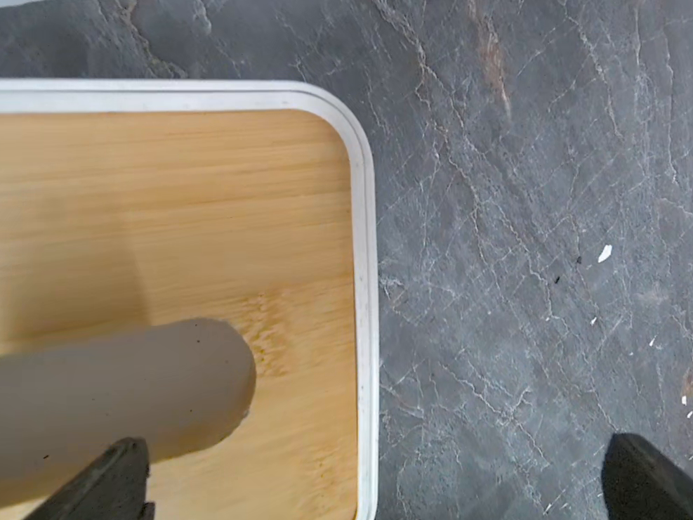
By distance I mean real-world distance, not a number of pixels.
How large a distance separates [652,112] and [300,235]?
205mm

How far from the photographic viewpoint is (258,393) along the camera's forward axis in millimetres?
122

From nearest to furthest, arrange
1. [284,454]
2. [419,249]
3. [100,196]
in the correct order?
[100,196]
[284,454]
[419,249]

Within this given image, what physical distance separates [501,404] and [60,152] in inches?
8.14

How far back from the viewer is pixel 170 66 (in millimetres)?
145

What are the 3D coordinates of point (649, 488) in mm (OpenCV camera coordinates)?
(53, 37, 82)

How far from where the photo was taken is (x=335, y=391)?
12.8 centimetres

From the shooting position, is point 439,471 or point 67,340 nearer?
point 67,340

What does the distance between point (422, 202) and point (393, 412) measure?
0.085m

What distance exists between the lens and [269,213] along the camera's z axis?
10.9 centimetres

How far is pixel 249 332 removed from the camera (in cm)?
11.7

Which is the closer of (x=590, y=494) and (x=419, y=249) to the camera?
(x=419, y=249)

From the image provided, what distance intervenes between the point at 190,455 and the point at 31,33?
11.5 cm

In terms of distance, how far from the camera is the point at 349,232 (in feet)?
0.378

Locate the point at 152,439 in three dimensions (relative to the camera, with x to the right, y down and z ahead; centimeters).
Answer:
(-4.3, 3.7, 11.6)

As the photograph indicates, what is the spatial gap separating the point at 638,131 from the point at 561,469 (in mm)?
171

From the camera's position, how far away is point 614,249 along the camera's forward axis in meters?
0.234

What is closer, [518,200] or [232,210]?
[232,210]

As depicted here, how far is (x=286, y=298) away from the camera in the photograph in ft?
0.383

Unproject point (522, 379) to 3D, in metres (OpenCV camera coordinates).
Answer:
(0.087, 0.054, 0.232)

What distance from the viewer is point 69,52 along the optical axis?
136mm

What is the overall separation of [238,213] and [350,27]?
88 millimetres

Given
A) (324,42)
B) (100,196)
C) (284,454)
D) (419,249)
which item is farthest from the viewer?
(419,249)
